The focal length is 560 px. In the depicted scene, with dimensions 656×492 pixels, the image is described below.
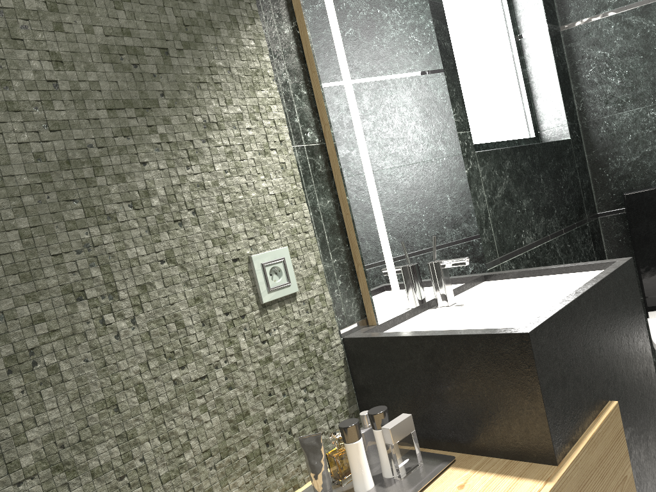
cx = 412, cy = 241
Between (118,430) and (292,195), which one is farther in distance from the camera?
(292,195)

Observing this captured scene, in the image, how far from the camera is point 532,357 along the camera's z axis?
1.28 meters

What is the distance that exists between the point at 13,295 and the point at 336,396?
2.78ft

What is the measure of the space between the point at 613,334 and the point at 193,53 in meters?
1.39

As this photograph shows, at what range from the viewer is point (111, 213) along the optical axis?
1199 millimetres

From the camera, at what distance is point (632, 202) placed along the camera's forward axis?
3.07m

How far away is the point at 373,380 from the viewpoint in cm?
162

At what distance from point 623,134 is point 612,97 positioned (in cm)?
22

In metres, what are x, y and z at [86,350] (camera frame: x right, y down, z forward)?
(-0.66, 0.22, 1.13)

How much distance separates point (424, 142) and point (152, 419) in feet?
4.14

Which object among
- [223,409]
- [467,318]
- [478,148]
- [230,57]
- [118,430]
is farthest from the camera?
[478,148]

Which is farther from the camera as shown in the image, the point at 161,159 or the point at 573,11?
the point at 573,11

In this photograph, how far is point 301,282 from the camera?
1.57m

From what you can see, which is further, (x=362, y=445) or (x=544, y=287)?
(x=544, y=287)

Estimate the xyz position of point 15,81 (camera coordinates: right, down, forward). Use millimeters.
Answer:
(-774, -313, 1092)

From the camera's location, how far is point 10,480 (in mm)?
1007

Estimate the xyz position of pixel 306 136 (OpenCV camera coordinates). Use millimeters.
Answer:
(-312, -311, 1658)

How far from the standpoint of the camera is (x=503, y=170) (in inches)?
100

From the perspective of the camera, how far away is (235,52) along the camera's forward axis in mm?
1497

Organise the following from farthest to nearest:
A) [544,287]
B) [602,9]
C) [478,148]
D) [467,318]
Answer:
[602,9] > [478,148] > [544,287] > [467,318]

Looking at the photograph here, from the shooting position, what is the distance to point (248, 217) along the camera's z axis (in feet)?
4.80

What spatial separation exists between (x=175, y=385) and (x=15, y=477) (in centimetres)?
33

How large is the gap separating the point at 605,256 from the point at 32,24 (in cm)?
301
